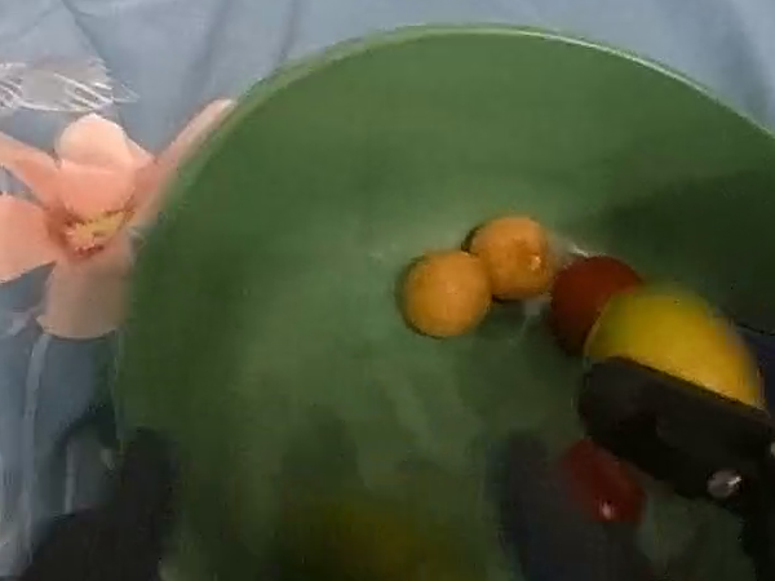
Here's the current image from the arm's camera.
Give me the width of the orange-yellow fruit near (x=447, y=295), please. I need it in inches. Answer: approx. 1.1 in
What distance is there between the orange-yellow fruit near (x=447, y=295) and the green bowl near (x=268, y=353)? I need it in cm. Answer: approx. 5.7 cm
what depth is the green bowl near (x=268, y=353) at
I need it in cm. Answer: approx. 21.6 cm
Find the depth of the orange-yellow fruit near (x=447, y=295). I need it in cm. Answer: approx. 23.4 cm
